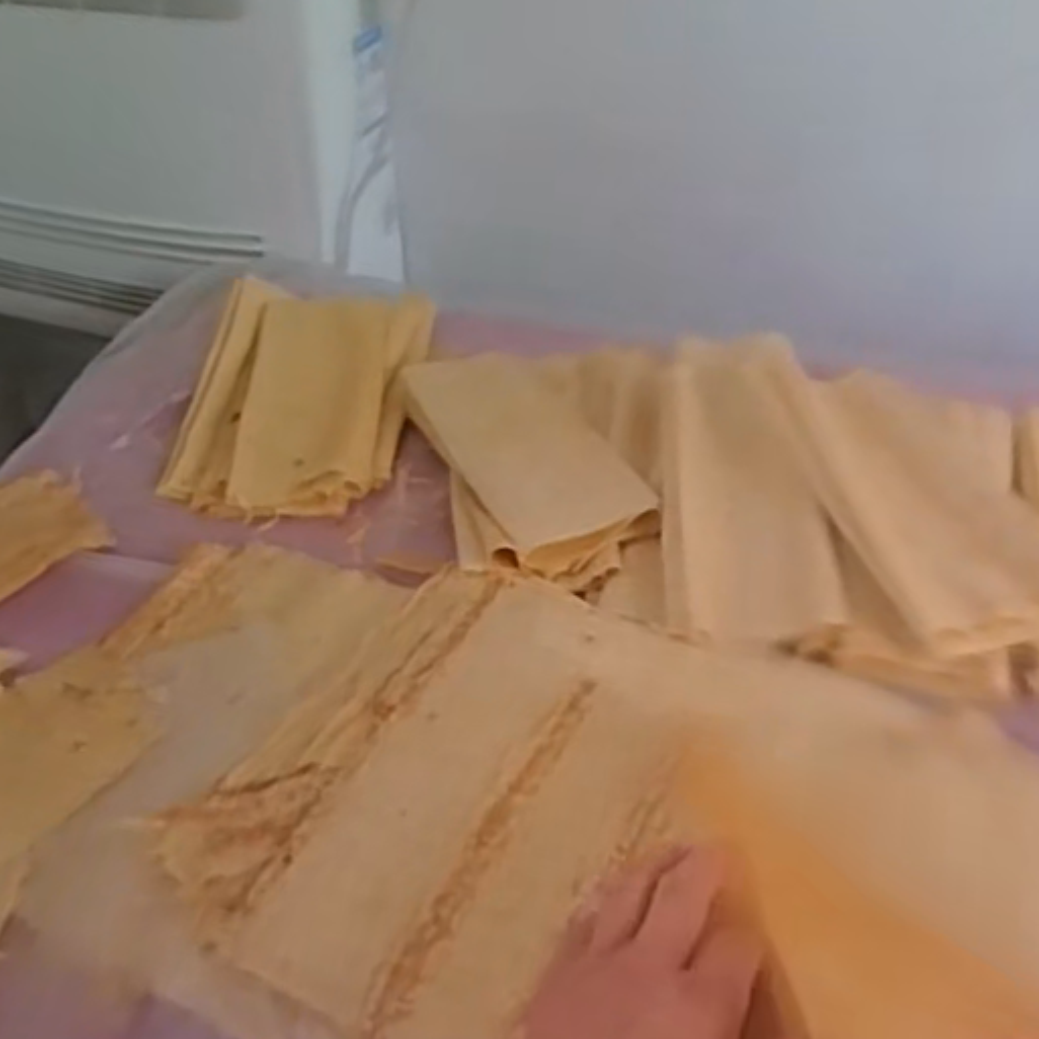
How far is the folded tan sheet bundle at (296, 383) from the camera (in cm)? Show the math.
Edge pixels: (331, 295), (262, 519)
Real size ≈ 19.4 cm
Apparent size = sqrt((331 - 262)^2 + (519 - 295)^2) = 234 px
Focal length ≈ 1140 px
Distance = focal length * real size / apparent size = 1140 * 19.4 / 234 = 94.5 cm
